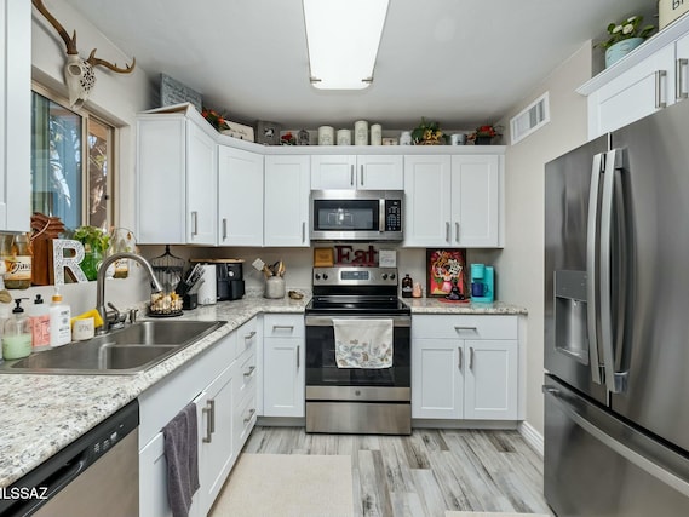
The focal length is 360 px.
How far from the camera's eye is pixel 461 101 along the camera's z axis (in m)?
2.72

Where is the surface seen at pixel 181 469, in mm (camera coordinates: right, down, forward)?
(-594, 762, 1263)

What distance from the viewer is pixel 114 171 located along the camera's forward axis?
210 cm

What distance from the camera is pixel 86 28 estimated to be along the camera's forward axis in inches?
67.7

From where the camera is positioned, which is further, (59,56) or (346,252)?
(346,252)

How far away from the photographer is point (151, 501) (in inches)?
44.6

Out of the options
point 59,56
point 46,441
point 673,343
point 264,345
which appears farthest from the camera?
point 264,345

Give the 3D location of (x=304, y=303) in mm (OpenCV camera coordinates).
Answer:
(-322, 354, 2805)

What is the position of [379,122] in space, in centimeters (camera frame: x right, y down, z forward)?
(30, -117, 309)

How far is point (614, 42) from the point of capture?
1.74 metres

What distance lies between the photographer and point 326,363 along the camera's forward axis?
2.56 metres

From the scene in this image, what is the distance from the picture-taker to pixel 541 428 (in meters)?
2.36

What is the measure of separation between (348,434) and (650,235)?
2.14 metres

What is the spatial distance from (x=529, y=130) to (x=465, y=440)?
7.29ft

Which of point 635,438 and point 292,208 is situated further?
point 292,208

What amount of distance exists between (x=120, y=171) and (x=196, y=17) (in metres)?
0.99

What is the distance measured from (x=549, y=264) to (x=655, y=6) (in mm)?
1280

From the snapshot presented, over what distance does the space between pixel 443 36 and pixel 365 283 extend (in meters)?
1.91

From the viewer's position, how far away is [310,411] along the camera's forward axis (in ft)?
8.38

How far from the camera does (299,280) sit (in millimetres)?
3283

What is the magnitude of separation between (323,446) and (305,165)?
6.94 ft

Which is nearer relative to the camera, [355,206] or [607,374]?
[607,374]

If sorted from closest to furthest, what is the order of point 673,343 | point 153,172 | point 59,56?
1. point 673,343
2. point 59,56
3. point 153,172
